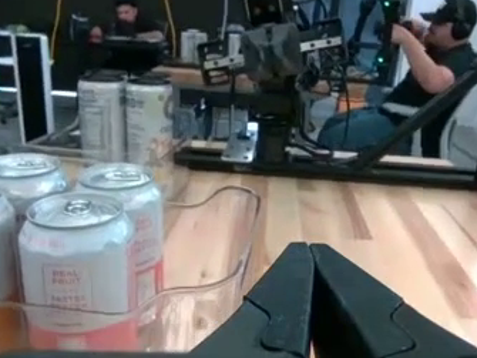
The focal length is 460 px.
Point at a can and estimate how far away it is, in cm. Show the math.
Location: (79, 228)
Edge pixels: (21, 274), (129, 270)
Size in pixels = sqrt((129 - 21)**2 + (274 - 270)**2) = 108 px
Actual size ~ 6.2 cm
Distance = focal length * actual size / size in pixels = 460 * 6.2 / 108 = 26.4 cm
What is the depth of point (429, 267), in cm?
53.0
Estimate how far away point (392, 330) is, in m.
0.066
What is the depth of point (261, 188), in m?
0.728
